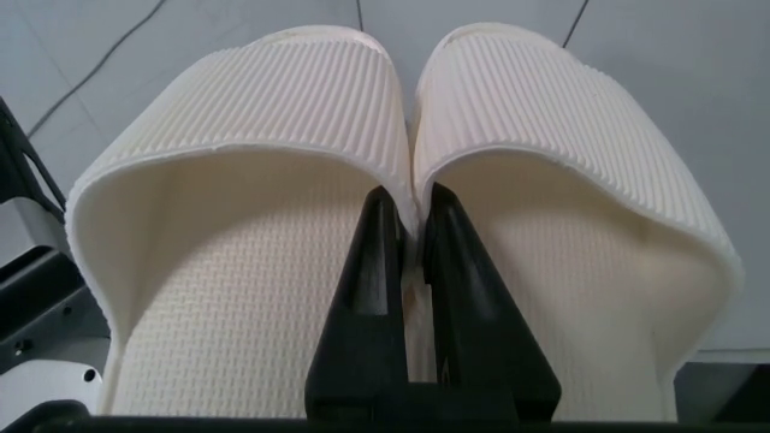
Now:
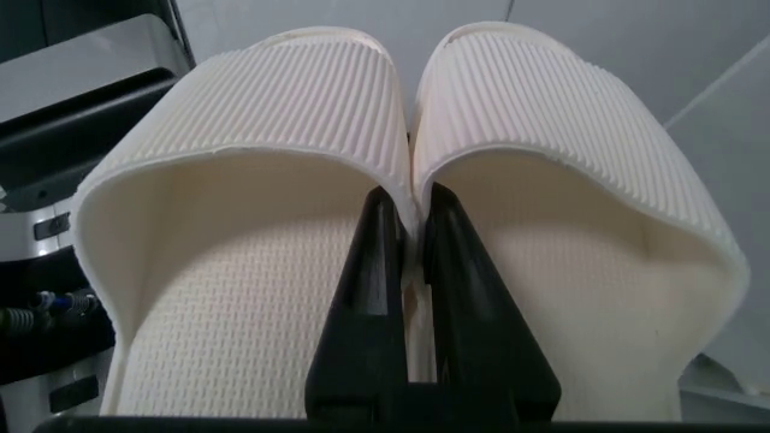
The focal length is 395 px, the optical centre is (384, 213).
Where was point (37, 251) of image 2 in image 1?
out of view
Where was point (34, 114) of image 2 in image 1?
out of view
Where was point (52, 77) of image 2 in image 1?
out of view
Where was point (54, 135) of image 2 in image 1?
out of view
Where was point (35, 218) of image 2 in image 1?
out of view
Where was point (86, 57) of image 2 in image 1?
out of view
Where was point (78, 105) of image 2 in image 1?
out of view
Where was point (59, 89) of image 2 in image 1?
out of view
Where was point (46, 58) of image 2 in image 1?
out of view
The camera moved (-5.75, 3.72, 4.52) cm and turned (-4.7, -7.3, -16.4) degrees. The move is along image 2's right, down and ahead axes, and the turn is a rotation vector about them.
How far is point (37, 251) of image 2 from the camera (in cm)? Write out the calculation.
In image 1: out of view, so can't triangulate
Depth ≈ 28.9 cm
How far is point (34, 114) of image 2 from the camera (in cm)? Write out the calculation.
In image 1: out of view, so can't triangulate
Depth ≈ 30.2 cm
